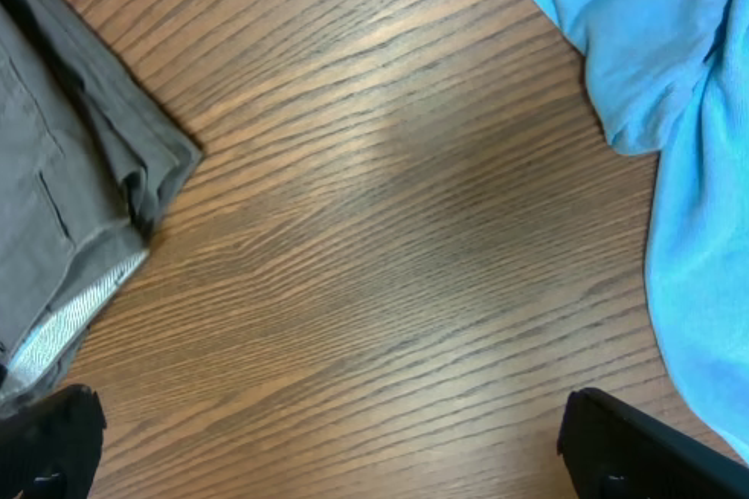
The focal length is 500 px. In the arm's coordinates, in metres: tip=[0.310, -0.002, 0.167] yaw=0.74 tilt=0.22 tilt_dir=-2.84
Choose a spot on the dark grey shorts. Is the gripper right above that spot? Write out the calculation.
Dark grey shorts: at (22, 162)
Where the gripper would land: (399, 188)
Gap right in the image ≈ -0.232 m
Gap up in the image ≈ 0.002 m
Image right, in the arm's axes = (cos(yaw), sin(yaw)) = (cos(0.74), sin(0.74)) = (0.738, 0.674)
Image up, in the arm's axes = (-sin(yaw), cos(yaw)) = (-0.674, 0.738)
Move = gap right × image right + gap up × image up = -0.232 × (0.738, 0.674) + 0.002 × (-0.674, 0.738) = (-0.173, -0.155) m
Target = tip + move = (0.310, -0.002) + (-0.173, -0.155) = (0.137, -0.157) m
Distance to move = √((-0.173)² + (-0.155)²) = 0.232 m
Lined up (within 0.02 m)? 0.232 ≥ 0.02, so no
